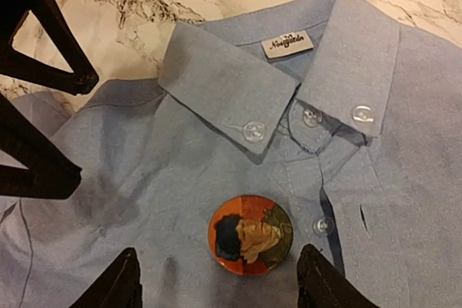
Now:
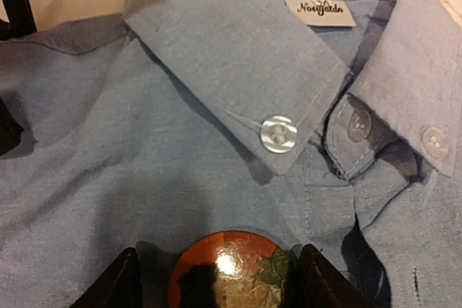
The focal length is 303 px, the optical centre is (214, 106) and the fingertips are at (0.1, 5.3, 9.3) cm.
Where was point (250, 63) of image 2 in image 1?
[233, 94]
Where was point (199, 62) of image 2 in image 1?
[205, 100]
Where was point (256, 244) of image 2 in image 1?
[261, 202]
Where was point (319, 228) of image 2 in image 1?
[299, 187]
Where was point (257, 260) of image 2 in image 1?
[263, 211]
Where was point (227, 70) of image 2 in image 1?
[221, 101]
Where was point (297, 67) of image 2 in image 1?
[262, 90]
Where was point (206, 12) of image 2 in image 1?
[204, 70]
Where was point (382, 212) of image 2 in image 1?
[339, 170]
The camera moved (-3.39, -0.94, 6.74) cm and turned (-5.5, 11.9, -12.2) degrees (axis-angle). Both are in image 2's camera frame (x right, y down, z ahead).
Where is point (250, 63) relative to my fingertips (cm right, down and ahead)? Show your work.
Same point in image 1: (233, 94)
Lens distortion: small
With the camera's turn undone = (233, 94) rotated by (5.5, -11.9, 12.2) degrees = (175, 62)
Parallax in x = 175 - 250 = -75 px
Pixels from centre = 175 - 214 = -39 px
Depth = (focal length × move right - pixels from centre × move ahead) / parallax = (303 × (-3.39) - (-39) × 6.74) / (-75) = (-1027.17 - (-262.86)) / (-75) = -764.31 / (-75) = 10.2 cm
Right of the camera = (x - centre x) × depth / focal length = (250 - 214) × 10.2 / 303 = 1.2 cm
Down from the camera = (y - centre y) × depth / focal length = (63 - 106) × 10.2 / 303 = -1.4 cm
Offset = (right, down, depth) - fingertips = (1.2, -1.4, 10.2) - (0.1, 5.3, 9.3) = (1.1, -6.7, 0.9) cm
Between the fingers? no
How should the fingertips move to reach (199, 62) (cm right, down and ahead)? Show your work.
Same point in image 1: (205, 100)
Lens distortion: small
With the camera's turn undone = (205, 100) rotated by (5.5, -11.9, 12.2) degrees = (146, 62)
Parallax in x = 146 - 199 = -53 px
Pixels from centre = 146 - 214 = -68 px
Depth = (focal length × move right - pixels from centre × move ahead) / parallax = (303 × (-3.39) - (-68) × 6.74) / (-53) = (-1027.17 - (-458.32)) / (-53) = -568.85 / (-53) = 10.7 cm
Right of the camera = (x - centre x) × depth / focal length = (199 - 214) × 10.7 / 303 = -0.5 cm
Down from the camera = (y - centre y) × depth / focal length = (62 - 106) × 10.7 / 303 = -1.6 cm
Offset = (right, down, depth) - fingertips = (-0.5, -1.6, 10.7) - (0.1, 5.3, 9.3) = (-0.6, -6.9, 1.4) cm
Between the fingers? no
